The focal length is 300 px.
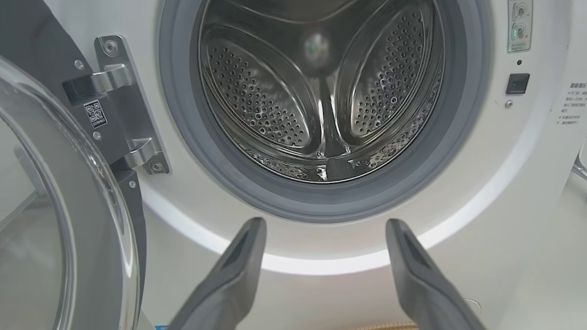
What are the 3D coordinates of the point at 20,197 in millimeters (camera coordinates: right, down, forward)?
(-167, 20, 201)

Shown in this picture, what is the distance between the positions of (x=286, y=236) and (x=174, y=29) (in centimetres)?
25.8

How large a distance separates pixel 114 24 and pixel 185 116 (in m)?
0.10

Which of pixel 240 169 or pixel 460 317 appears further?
pixel 240 169

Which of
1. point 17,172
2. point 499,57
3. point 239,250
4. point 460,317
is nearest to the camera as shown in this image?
point 460,317

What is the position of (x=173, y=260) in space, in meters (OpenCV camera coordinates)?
(-0.148, 0.120, 0.392)

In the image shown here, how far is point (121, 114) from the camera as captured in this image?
0.30 meters

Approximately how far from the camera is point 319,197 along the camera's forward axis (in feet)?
1.25

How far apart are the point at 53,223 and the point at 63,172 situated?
43 mm

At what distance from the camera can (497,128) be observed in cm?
31.1

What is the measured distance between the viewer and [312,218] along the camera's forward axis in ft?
1.24

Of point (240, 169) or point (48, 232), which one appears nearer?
point (48, 232)

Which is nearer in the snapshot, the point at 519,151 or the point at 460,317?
the point at 460,317

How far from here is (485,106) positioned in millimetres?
302

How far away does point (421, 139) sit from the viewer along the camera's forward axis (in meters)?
0.35

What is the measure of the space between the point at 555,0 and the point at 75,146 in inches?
15.13

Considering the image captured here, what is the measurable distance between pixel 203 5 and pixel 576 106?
0.38 m

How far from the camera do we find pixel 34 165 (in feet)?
0.68

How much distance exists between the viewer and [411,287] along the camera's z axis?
0.07m

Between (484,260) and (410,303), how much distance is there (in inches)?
15.76

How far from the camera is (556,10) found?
0.811ft

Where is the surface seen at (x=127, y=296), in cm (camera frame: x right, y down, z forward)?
(-10.7, 8.6, 20.5)

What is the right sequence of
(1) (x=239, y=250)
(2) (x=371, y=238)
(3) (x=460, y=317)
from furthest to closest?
1. (2) (x=371, y=238)
2. (1) (x=239, y=250)
3. (3) (x=460, y=317)
